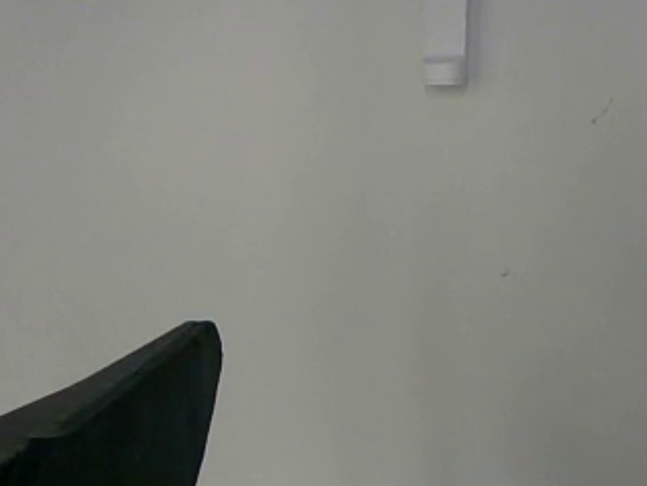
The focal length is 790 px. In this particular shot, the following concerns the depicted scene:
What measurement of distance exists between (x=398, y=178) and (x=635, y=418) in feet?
0.70

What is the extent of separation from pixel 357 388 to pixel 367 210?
11.7 cm

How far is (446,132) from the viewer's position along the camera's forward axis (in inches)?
20.76

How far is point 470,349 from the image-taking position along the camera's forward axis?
18.37 inches

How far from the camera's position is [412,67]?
0.55 metres

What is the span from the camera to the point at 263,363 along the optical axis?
1.635 feet

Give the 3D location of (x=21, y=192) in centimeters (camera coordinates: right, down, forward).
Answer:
(-21.1, -3.6, 59.6)

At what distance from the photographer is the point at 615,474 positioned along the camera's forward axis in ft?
1.37

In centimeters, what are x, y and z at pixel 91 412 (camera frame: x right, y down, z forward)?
(-2.9, 2.1, 10.5)

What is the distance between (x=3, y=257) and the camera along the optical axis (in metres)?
0.58

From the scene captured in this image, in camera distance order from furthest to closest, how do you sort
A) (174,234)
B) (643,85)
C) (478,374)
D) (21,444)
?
(174,234)
(643,85)
(478,374)
(21,444)

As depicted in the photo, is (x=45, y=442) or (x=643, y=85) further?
(x=643, y=85)

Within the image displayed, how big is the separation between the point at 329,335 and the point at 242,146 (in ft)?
0.51

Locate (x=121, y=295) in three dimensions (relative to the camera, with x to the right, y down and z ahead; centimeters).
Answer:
(-12.9, 3.4, 54.3)

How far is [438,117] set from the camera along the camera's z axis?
0.53m

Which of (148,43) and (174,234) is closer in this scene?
(174,234)

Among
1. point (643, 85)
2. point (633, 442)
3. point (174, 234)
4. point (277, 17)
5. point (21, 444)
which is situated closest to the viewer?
point (21, 444)

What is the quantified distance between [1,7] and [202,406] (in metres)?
0.62

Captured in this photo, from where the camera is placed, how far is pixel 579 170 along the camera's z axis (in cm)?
49.1

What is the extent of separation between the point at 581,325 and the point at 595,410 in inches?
2.00

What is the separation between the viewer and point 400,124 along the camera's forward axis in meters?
0.54

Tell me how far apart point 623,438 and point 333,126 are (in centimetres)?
28.0
